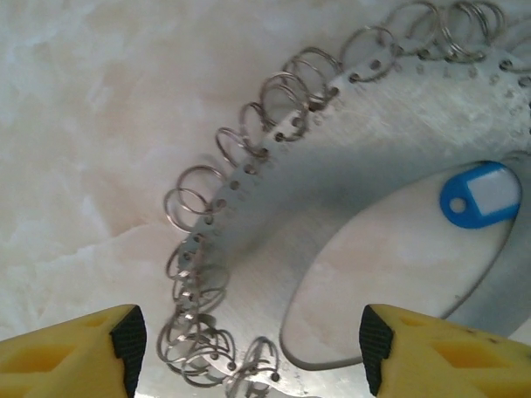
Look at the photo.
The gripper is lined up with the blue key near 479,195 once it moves 3 inches right and 1 inch up.
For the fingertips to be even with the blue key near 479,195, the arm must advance 2 inches.
